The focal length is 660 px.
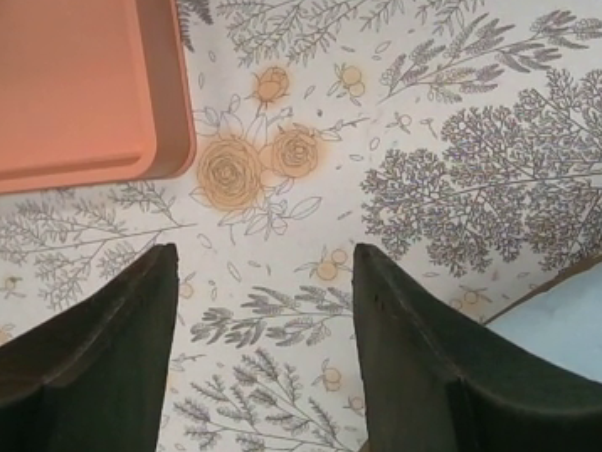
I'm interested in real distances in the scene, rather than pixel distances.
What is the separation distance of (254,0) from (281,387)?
220 mm

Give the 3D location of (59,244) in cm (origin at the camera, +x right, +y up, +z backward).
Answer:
(-15.6, -1.2, -42.0)

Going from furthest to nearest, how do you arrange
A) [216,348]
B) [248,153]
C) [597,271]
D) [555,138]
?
[216,348] > [248,153] > [555,138] > [597,271]

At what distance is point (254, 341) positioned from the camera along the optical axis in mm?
390

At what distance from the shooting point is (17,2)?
1.247 ft

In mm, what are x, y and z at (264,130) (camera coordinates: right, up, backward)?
(-20, 53, -365)

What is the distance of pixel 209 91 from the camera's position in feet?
1.21

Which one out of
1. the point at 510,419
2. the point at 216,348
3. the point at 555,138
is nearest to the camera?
the point at 510,419

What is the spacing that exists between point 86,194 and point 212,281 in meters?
0.10

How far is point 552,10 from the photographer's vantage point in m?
0.31

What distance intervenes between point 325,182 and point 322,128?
0.03 metres

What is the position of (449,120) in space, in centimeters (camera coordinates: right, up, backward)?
(7.5, 5.4, -33.4)

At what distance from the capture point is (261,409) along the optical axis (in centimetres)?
39.7

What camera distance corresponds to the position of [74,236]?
41.6 cm

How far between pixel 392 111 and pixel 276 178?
74 millimetres

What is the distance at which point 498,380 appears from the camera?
78mm

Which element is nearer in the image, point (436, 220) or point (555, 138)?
point (555, 138)

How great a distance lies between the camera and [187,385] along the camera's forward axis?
16.12 inches

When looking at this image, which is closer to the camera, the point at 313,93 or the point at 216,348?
the point at 313,93

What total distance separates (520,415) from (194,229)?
346 mm

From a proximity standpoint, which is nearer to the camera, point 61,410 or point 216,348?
point 61,410

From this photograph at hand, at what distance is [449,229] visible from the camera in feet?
1.13

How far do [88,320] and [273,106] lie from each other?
0.28 meters
